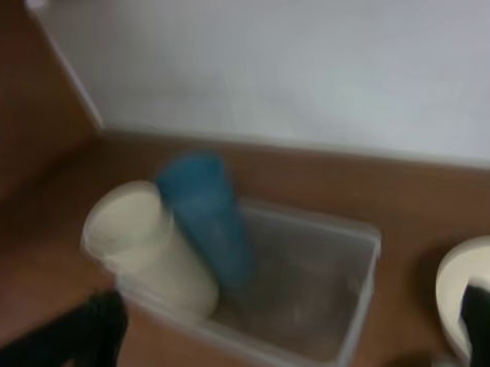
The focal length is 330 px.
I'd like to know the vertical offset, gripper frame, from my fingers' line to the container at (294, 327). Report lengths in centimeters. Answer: Down by 29.0 centimetres
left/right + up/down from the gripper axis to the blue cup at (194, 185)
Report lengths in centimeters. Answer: Left by 11.3 centimetres, down by 9.9 centimetres
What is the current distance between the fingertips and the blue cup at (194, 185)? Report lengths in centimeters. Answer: 32.8 centimetres
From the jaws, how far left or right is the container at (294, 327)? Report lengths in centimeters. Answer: Right by 1.0 centimetres
